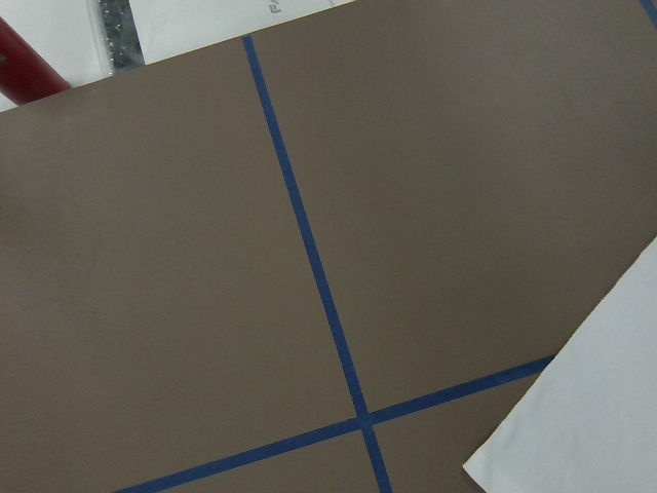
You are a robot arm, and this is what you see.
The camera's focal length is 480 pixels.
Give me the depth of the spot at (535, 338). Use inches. The camera is 16.0 inches from the spot at (535, 338).
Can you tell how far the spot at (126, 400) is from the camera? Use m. It's roughly 0.424 metres from the lens.
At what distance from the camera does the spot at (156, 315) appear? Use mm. 440 millimetres from the camera.
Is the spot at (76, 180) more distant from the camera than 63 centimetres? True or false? False.
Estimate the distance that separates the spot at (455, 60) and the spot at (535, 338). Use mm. 277 millimetres or so.
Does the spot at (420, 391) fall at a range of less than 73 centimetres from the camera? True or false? True.
